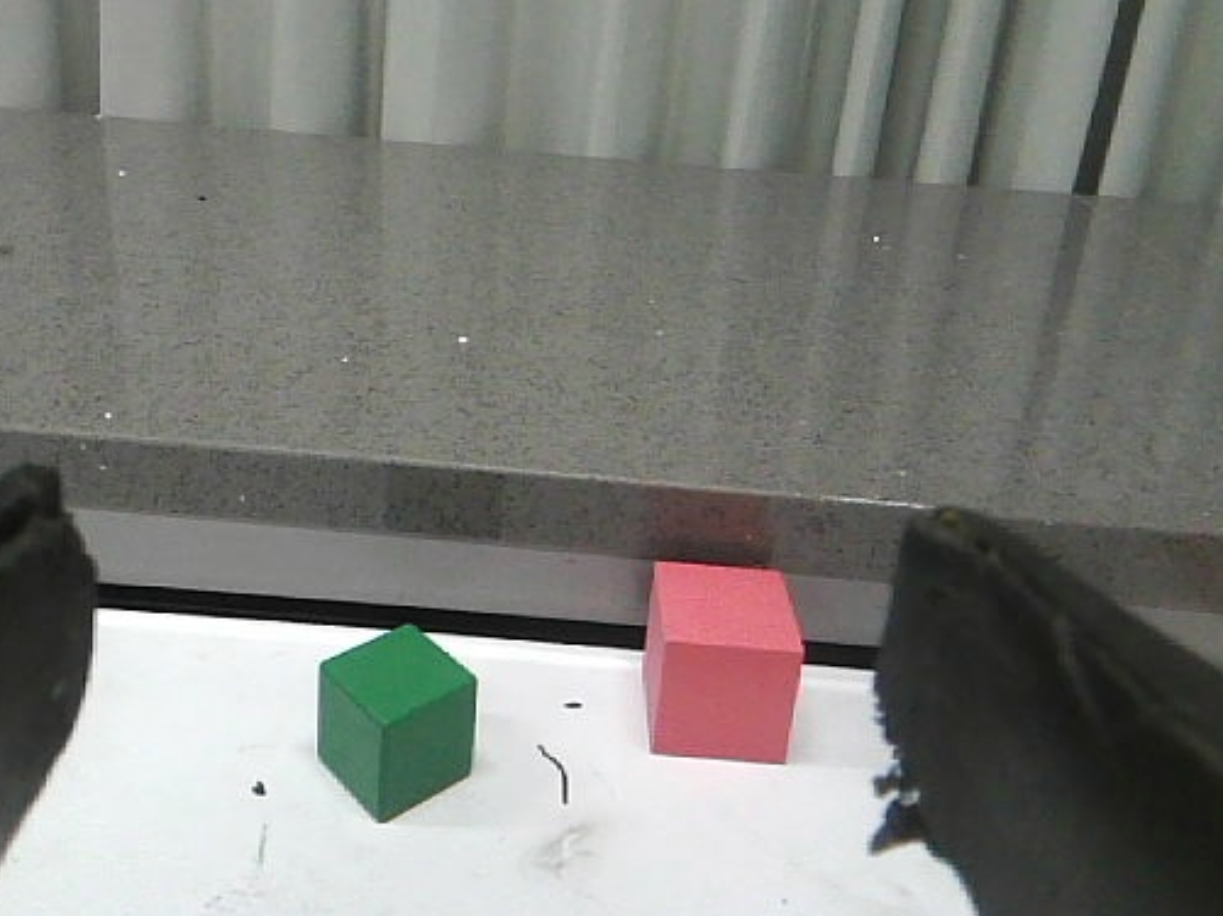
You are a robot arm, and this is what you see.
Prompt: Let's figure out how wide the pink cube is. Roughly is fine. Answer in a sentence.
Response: The true width of the pink cube is 7 cm.

